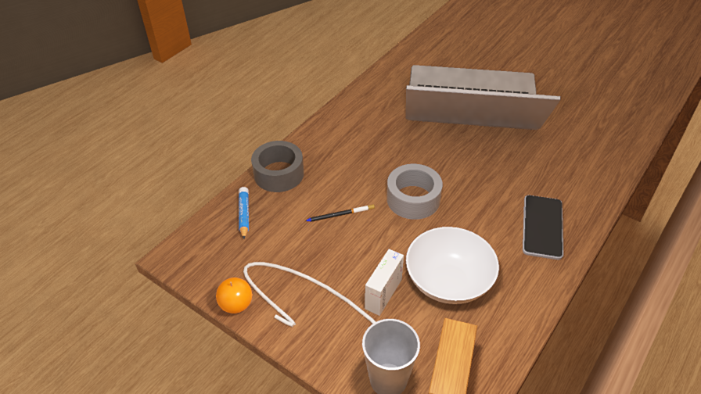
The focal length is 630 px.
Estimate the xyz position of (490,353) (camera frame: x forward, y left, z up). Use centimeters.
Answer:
(104.5, -23.2, -25.9)

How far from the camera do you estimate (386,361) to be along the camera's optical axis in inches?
40.39

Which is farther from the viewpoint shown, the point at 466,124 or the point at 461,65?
the point at 461,65

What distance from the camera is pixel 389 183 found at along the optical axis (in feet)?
4.11

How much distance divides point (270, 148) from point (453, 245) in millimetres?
438

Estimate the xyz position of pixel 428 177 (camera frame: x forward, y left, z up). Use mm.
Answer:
(1274, -157, 40)

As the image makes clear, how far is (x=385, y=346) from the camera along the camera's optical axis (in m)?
1.00

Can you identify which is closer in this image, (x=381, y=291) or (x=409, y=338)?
(x=409, y=338)

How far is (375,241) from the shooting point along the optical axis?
3.977 feet

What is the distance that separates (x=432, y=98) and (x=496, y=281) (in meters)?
0.40

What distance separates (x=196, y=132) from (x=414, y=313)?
2.02m

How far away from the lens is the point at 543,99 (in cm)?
124.7

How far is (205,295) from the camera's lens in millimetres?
1130

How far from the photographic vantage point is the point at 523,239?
120.1cm

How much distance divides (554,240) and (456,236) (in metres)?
0.19

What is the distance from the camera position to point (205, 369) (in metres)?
2.07

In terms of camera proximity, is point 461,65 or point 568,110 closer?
point 568,110

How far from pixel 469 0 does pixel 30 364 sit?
1.81 m

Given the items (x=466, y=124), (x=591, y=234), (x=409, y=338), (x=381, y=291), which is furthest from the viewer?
(x=466, y=124)

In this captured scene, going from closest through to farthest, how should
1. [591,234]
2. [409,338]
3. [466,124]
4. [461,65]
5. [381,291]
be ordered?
[409,338] < [381,291] < [591,234] < [466,124] < [461,65]

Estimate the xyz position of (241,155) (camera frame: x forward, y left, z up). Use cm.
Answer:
(277.3, 47.9, 18.0)

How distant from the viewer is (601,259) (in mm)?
2360

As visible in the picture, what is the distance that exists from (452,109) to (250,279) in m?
0.56
